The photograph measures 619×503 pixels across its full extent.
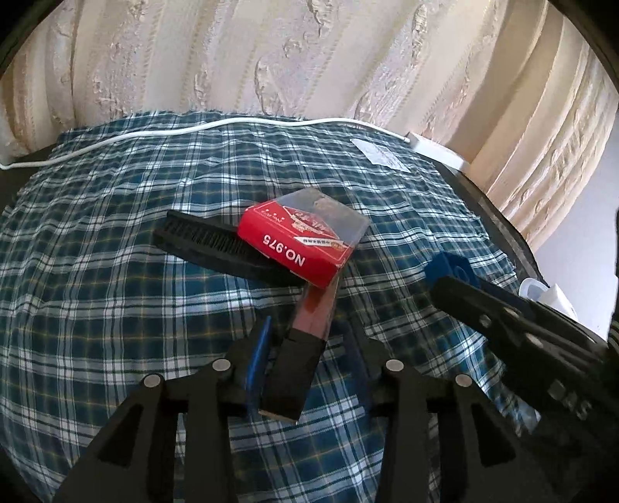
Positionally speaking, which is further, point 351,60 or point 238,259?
point 351,60

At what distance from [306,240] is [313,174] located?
0.136 metres

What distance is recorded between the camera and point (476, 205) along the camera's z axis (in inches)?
13.42

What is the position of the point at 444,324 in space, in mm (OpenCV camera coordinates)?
(108, 51, 156)

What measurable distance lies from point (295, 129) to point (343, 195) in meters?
0.163

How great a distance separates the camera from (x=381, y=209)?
0.229 m

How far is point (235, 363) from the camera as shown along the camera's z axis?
0.079 m

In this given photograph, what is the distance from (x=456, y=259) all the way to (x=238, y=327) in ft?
0.456

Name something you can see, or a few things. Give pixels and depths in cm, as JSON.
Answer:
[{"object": "black comb", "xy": [209, 243], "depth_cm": 13.6}, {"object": "plaid cloth", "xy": [116, 302], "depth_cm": 10.6}]

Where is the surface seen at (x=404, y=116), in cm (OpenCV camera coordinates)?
(19.4, -27.5, 36.9)

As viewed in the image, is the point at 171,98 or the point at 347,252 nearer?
the point at 347,252

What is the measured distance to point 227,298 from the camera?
0.132m

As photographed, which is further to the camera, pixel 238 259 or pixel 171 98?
pixel 171 98

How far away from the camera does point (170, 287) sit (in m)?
0.125

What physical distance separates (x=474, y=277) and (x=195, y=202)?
8.18 inches

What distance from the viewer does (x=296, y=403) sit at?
0.299 ft

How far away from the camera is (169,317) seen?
0.372ft

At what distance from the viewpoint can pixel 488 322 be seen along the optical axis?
0.269 feet
